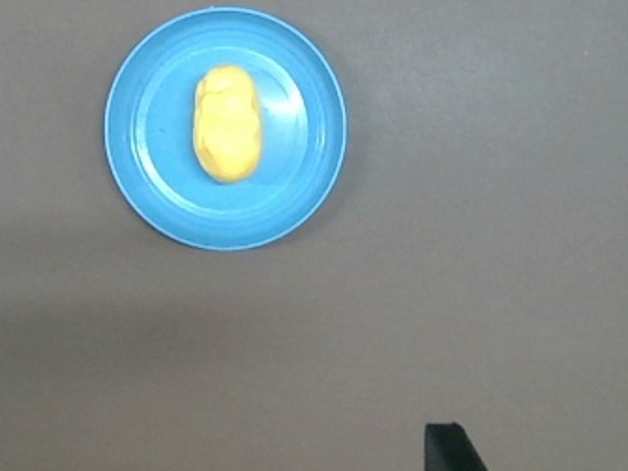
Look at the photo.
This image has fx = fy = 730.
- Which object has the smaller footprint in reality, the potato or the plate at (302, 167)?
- the potato
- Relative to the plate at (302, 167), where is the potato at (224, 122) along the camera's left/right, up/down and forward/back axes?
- left 6.3 centimetres, up 3.4 centimetres, back 4.3 centimetres
